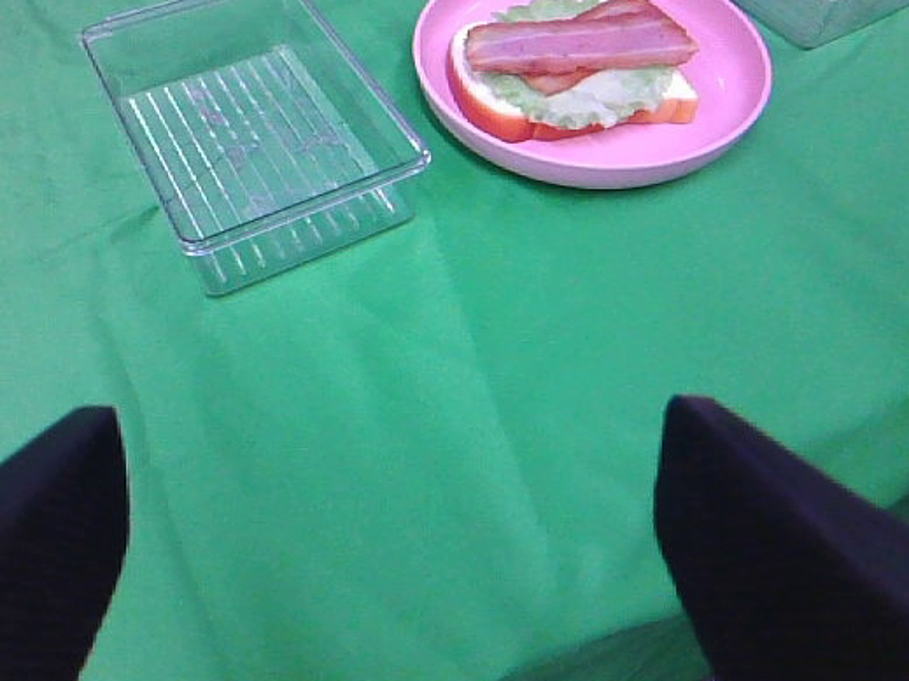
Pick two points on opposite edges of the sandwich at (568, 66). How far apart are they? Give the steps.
Real size ≈ 14.2 cm
Edges: (448, 75), (690, 58)
Size in pixels = sqrt((690 - 448)^2 + (75 - 58)^2) = 243 px
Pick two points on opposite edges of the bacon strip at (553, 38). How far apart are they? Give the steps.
Real size ≈ 13.1 cm
Edges: (466, 47), (682, 27)
Size in pixels = sqrt((682 - 466)^2 + (47 - 27)^2) = 217 px
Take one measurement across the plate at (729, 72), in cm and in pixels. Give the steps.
Real size ≈ 20.7 cm
Edges: (415, 67), (769, 67)
Size in pixels = 769 - 415 = 354 px
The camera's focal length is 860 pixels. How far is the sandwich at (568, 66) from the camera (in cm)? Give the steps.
Depth = focal length * real size / size in pixels = 860 * 14.2 / 243 = 50.3 cm
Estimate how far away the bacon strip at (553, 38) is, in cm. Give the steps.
Depth = focal length * real size / size in pixels = 860 * 13.1 / 217 = 51.9 cm
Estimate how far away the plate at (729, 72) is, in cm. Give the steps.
Depth = focal length * real size / size in pixels = 860 * 20.7 / 354 = 50.3 cm
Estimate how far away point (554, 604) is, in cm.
34.3
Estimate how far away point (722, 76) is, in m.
0.535
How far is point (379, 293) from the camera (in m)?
0.440
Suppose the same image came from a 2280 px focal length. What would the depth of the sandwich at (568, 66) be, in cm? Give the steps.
Depth = focal length * real size / size in pixels = 2280 * 14.2 / 243 = 133.2 cm
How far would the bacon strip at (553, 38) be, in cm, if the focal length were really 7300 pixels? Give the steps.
Depth = focal length * real size / size in pixels = 7300 * 13.1 / 217 = 440.7 cm
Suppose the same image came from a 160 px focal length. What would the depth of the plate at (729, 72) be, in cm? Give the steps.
Depth = focal length * real size / size in pixels = 160 * 20.7 / 354 = 9.4 cm
